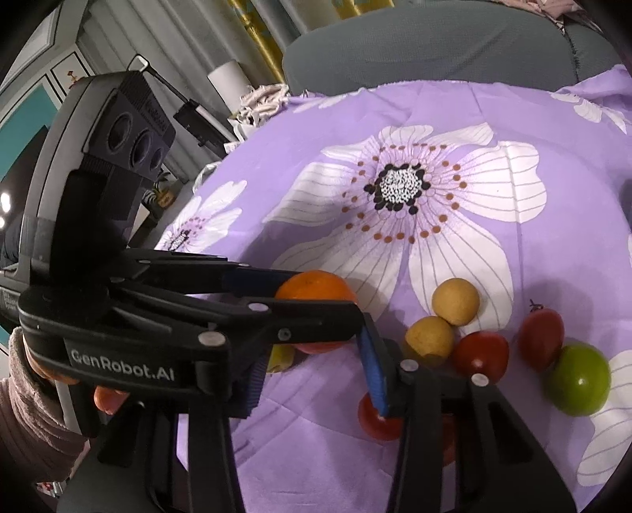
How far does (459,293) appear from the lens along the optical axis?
0.107m

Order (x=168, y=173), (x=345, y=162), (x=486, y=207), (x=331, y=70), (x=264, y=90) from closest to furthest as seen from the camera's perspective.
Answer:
(x=486, y=207)
(x=345, y=162)
(x=331, y=70)
(x=264, y=90)
(x=168, y=173)

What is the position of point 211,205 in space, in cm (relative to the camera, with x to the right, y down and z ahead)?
(-16.7, -8.3, 35.0)

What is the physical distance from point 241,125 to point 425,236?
705mm

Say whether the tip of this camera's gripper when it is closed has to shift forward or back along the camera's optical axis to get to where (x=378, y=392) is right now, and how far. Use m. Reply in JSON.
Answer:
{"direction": "back", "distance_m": 0.058}

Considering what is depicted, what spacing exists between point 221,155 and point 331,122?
1155 mm

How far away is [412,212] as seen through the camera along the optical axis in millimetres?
167

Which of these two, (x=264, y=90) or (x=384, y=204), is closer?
(x=384, y=204)

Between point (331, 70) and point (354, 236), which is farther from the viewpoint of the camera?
point (331, 70)

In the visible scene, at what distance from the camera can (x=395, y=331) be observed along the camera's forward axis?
131 millimetres

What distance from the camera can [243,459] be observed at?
9.2 centimetres

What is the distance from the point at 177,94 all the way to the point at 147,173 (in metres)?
1.396

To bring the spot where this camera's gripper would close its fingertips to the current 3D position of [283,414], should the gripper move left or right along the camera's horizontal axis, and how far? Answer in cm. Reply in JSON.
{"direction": "left", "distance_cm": 2.1}

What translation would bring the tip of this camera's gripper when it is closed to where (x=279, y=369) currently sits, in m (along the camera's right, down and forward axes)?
(-0.023, 0.030, 0.003)

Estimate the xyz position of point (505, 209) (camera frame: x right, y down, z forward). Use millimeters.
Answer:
(130, -34, 129)

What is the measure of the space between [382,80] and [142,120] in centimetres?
55.6

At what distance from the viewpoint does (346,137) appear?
29.1 cm

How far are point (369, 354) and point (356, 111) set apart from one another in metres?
0.374

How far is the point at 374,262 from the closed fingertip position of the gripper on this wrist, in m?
0.061

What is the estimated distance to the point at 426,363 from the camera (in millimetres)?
98

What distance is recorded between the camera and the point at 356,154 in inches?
8.30

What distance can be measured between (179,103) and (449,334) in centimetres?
194.4

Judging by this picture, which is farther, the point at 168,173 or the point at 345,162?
the point at 168,173

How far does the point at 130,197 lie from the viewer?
9.3cm

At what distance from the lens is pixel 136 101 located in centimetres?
6.0

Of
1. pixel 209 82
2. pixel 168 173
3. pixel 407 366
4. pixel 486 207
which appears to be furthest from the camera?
pixel 168 173

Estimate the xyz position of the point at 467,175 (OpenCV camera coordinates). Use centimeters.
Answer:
(11.4, -6.3, 15.1)
